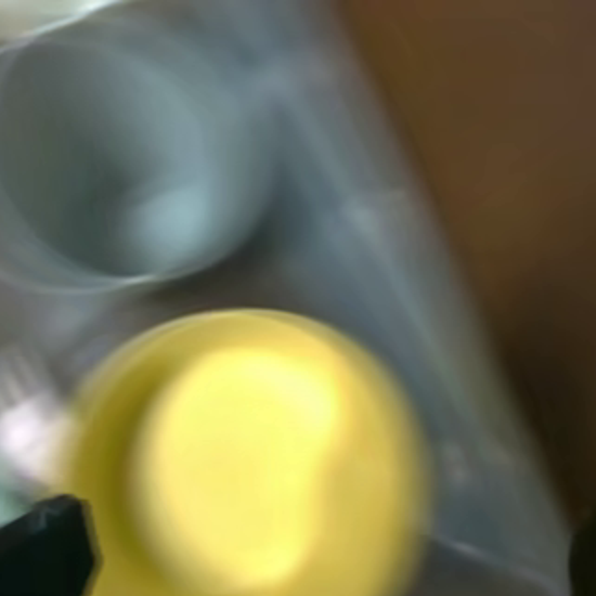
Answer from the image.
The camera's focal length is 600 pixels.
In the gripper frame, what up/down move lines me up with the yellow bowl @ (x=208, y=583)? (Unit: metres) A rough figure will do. Down: 0.11 metres.
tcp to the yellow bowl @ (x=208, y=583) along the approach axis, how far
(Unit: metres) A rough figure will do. 0.09 metres.
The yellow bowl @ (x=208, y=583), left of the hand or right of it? left
